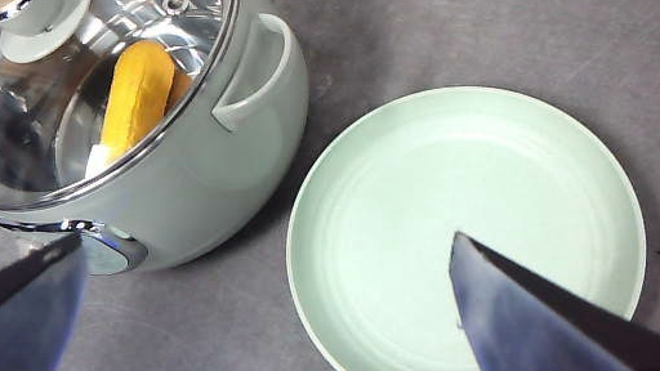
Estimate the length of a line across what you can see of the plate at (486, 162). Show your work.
True span ≈ 20.0 cm
Edge pixels: (318, 350), (598, 141)
Apparent span = √((598 - 318)² + (350 - 141)²) = 349 px
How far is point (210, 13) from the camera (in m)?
0.464
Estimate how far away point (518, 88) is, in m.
0.396
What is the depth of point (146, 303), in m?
0.444
